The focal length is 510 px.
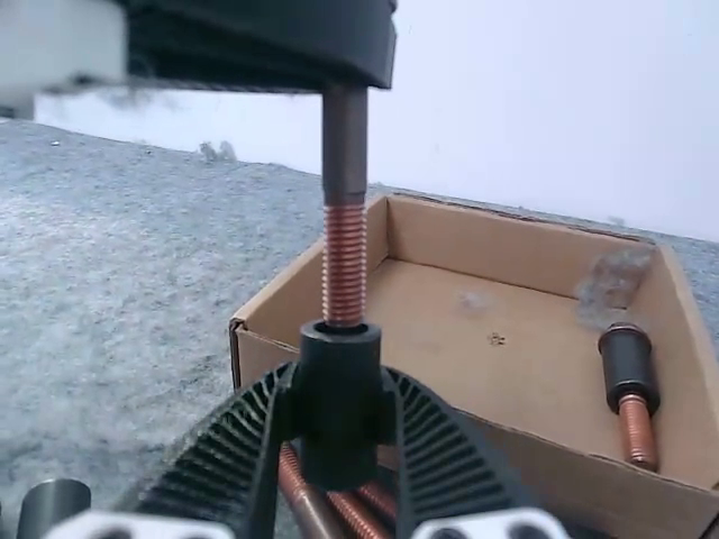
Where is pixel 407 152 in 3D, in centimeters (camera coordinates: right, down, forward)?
(3.1, -9.9, 42.3)

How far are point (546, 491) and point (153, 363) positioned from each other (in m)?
0.171

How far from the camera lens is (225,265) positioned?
0.312 meters

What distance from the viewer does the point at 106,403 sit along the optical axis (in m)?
0.206

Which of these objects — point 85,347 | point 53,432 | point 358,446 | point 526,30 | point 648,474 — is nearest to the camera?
point 358,446

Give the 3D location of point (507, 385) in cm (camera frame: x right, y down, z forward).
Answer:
(6.3, 5.4, 23.5)

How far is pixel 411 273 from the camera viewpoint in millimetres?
324

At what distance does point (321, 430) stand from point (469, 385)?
13.2 cm

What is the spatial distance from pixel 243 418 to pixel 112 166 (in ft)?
1.415

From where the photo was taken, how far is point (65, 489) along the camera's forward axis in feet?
0.510

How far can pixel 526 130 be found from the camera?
15.00 inches

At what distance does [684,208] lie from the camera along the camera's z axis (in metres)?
0.363

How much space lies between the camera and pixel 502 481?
0.276 feet

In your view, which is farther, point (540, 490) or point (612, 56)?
point (612, 56)

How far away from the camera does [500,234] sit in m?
0.308

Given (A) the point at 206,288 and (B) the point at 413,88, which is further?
(B) the point at 413,88

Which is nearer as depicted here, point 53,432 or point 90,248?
point 53,432

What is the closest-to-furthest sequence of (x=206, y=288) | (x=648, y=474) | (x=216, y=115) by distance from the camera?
(x=648, y=474) → (x=206, y=288) → (x=216, y=115)

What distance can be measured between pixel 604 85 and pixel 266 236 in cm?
25.5

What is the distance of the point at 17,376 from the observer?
21.6 cm

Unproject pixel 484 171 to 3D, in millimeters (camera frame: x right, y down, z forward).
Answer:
(91, -79, 405)

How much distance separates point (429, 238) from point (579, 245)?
89mm

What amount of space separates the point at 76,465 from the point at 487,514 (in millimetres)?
162
